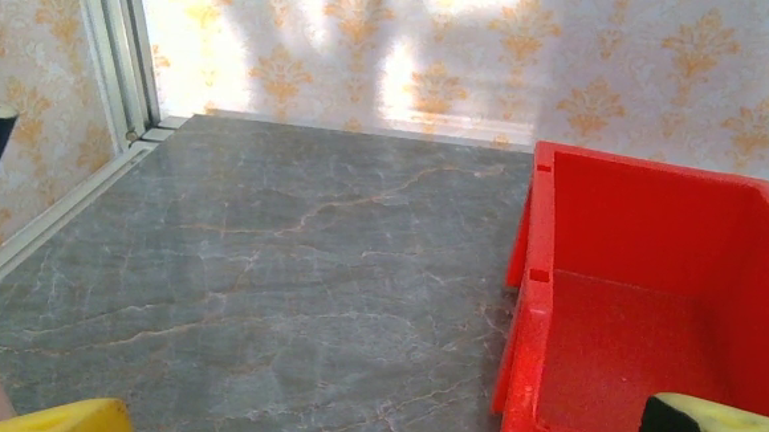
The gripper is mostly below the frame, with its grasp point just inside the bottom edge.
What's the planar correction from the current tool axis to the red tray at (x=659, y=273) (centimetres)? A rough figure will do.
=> Right 16 centimetres; down 8 centimetres.
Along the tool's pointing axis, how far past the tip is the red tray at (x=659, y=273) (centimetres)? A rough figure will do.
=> 19 centimetres.
